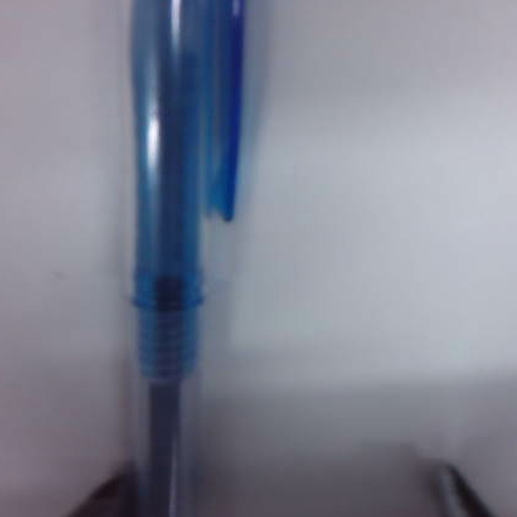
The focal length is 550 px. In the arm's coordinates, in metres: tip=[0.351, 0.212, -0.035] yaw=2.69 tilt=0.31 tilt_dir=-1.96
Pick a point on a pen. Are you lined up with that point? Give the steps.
Pen: at (185, 12)
Going straight down, the gripper lands at: (293, 447)
Error right in the picture ≈ -0.013 m
Error up in the picture ≈ 0.074 m
Picture right, in the arm's axes = (cos(yaw), sin(yaw)) = (cos(2.69), sin(2.69)) = (-0.900, 0.436)
Picture up, in the arm's axes = (-sin(yaw), cos(yaw)) = (-0.436, -0.900)
Move = error right × picture right + error up × picture up = -0.013 × (-0.900, 0.436) + 0.074 × (-0.436, -0.900) = (-0.021, -0.072) m
Target = tip + move = (0.351, 0.212) + (-0.021, -0.072) = (0.330, 0.140) m
Distance to move = √((-0.021)² + (-0.072)²) = 0.075 m
Lined up (within 0.02 m)? 0.075 ≥ 0.02, so no
